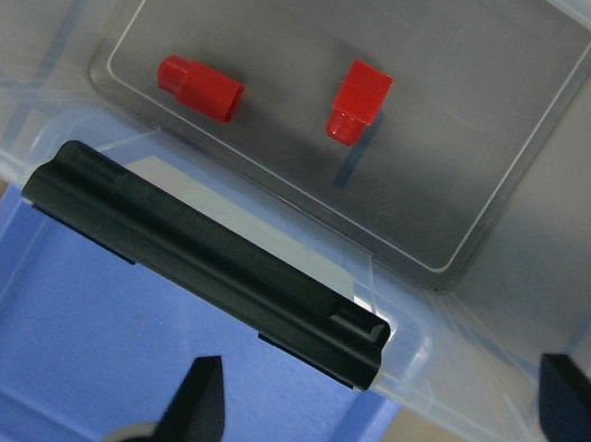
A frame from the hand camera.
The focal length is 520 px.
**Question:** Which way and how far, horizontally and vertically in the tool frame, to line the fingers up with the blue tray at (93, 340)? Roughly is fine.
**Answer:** 21 centimeters left, 10 centimeters down

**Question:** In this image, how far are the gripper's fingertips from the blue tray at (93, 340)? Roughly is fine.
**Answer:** 33 centimeters

